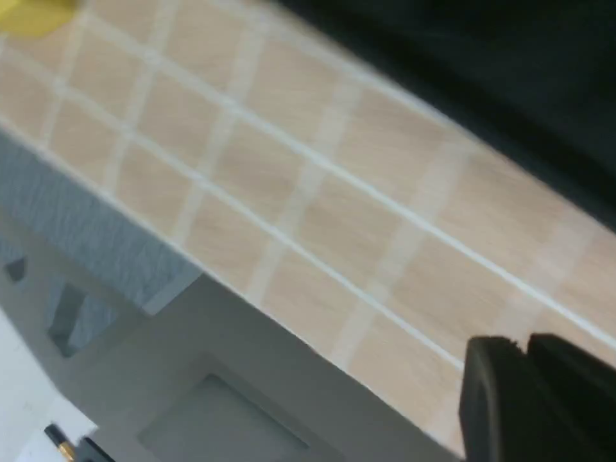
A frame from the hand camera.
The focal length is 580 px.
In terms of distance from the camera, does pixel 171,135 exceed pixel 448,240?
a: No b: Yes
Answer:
b
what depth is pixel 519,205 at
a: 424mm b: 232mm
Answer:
b
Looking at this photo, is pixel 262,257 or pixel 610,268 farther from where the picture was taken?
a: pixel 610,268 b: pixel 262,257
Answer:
b
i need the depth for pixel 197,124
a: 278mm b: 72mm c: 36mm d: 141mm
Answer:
a
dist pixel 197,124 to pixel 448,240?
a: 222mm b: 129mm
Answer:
b
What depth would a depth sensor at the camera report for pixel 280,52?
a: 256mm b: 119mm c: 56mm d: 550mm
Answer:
a
